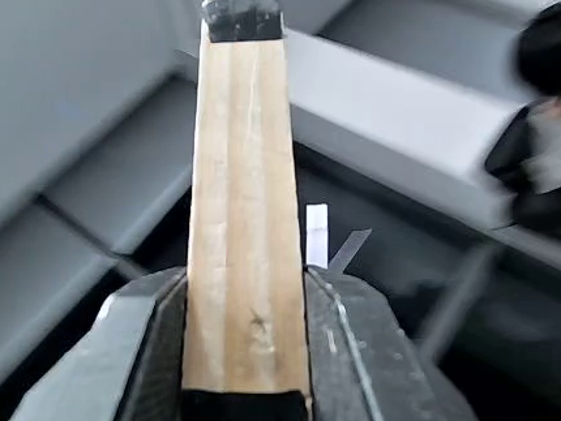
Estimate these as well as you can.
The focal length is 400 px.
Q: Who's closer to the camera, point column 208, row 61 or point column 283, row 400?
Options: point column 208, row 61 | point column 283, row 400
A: point column 283, row 400
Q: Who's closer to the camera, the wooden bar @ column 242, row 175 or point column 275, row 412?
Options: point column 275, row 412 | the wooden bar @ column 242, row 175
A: point column 275, row 412
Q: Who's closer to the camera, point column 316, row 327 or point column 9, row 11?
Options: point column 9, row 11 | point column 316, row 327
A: point column 316, row 327
